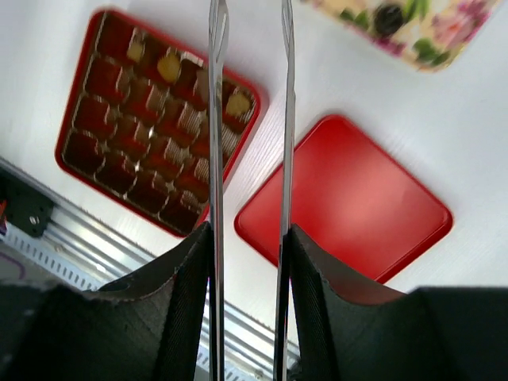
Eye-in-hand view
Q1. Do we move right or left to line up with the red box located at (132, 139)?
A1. Left

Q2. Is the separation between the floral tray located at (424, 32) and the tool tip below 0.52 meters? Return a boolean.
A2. True

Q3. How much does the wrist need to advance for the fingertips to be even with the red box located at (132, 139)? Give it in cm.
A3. 18.1 centimeters

